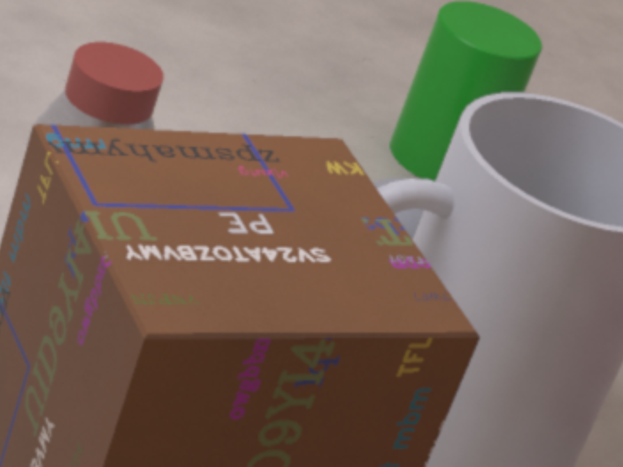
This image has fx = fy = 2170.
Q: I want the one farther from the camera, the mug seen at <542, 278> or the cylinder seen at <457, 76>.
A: cylinder
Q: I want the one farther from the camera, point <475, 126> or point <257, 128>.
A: point <257, 128>
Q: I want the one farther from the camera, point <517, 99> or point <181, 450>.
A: point <517, 99>
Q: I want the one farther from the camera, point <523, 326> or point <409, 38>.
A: point <409, 38>
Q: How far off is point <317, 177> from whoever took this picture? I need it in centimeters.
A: 47.9
